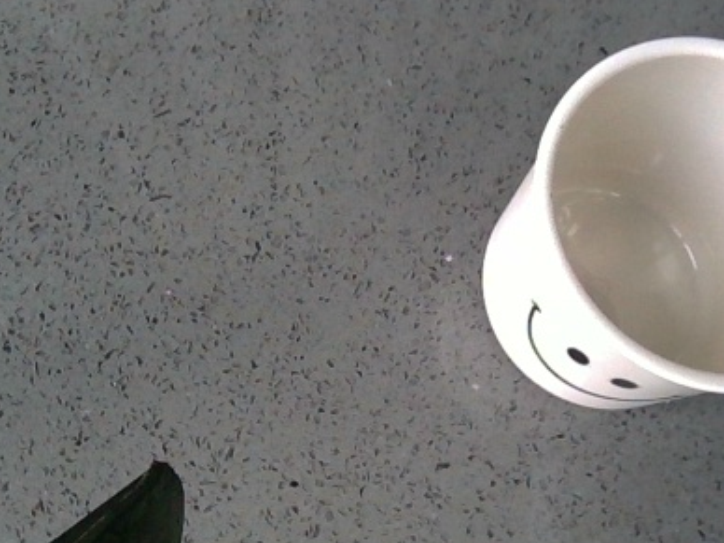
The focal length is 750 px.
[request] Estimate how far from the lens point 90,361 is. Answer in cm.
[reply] 24.7 cm
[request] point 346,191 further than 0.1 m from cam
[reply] Yes
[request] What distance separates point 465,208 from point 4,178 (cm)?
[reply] 15.8 cm
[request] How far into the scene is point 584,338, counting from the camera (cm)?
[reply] 18.1 cm
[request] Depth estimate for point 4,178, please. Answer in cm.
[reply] 26.1 cm
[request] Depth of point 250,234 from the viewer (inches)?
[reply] 10.3 in
